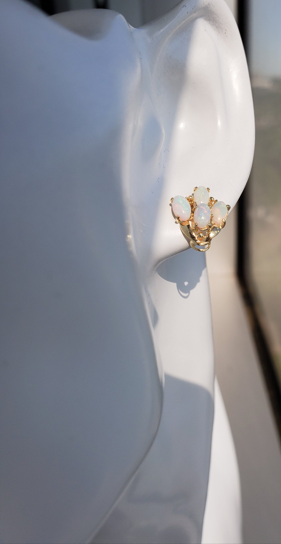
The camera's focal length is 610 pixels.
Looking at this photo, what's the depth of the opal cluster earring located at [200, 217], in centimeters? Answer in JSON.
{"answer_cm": 14.4}
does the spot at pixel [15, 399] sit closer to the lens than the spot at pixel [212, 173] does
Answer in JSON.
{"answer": true}
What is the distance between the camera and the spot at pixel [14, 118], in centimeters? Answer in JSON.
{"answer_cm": 11.6}
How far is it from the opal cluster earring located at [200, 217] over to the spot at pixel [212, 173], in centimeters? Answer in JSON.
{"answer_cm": 1.4}
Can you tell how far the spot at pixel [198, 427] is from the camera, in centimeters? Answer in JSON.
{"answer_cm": 16.6}
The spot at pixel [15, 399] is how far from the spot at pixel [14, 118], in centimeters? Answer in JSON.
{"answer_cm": 5.6}
